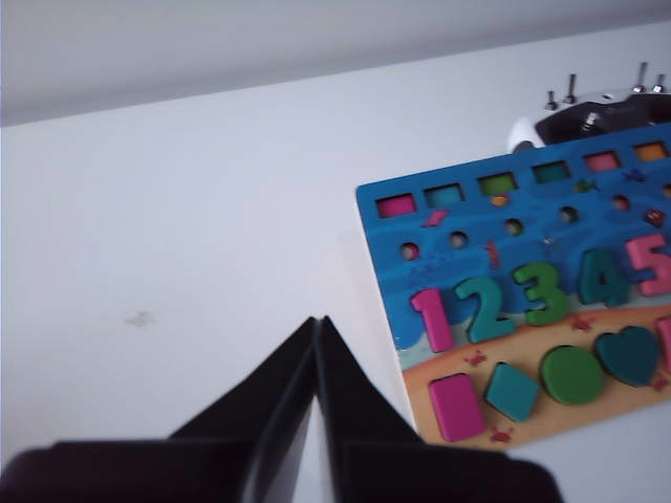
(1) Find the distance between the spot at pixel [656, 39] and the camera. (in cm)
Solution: 54.7 cm.
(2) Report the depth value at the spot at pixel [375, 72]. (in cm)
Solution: 50.6 cm.
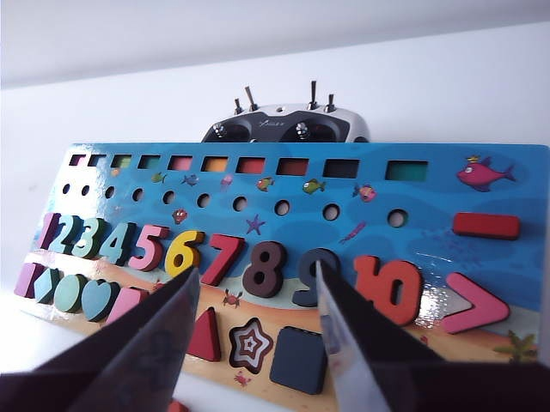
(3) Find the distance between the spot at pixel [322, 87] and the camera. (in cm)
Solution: 48.9 cm.
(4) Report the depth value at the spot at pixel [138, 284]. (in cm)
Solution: 32.3 cm.
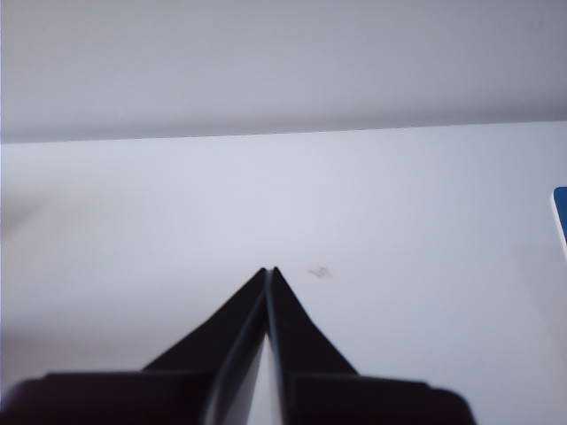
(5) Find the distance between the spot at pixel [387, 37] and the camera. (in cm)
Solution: 47.9 cm.
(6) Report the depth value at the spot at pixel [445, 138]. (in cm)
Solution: 47.3 cm.
